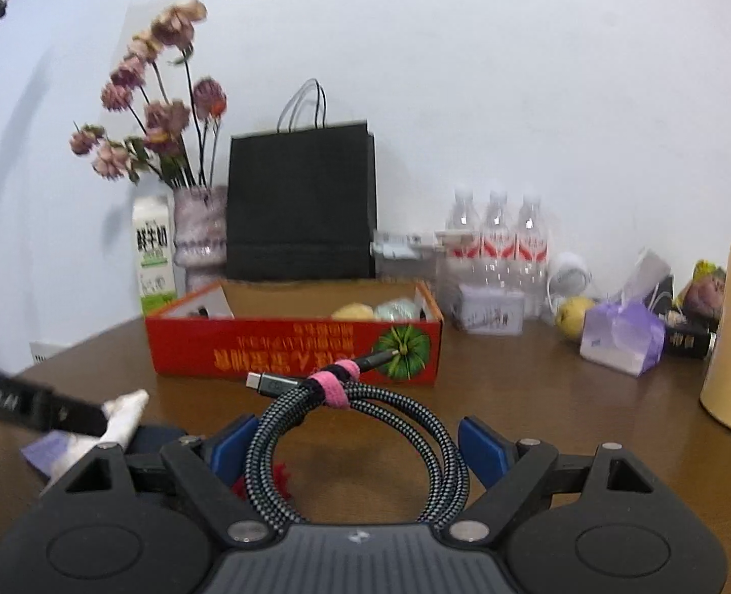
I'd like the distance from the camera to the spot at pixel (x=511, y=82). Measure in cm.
59 centimetres
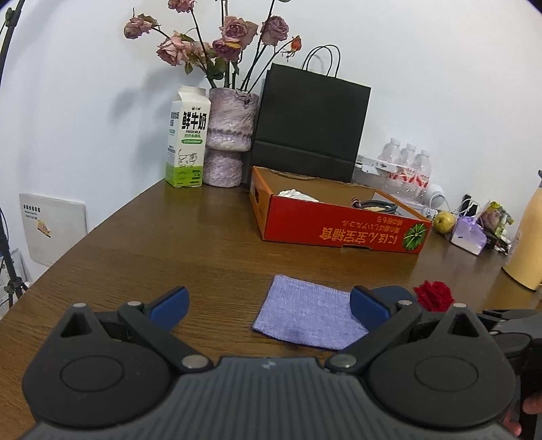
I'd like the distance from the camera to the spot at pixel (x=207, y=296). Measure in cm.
23 centimetres
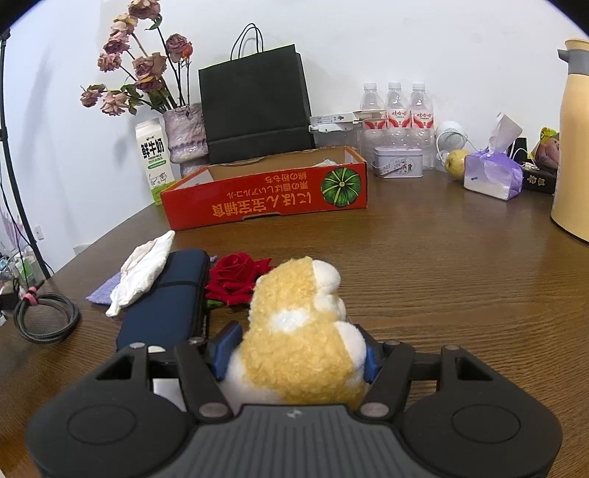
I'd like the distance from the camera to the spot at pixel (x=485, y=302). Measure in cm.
19 centimetres
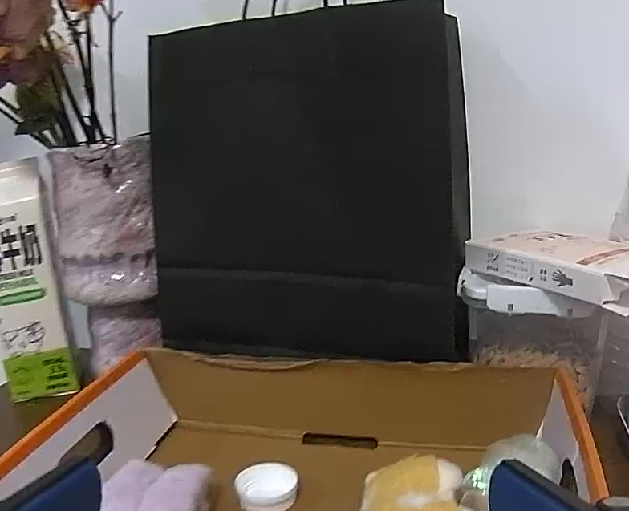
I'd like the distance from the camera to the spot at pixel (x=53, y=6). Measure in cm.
43 centimetres
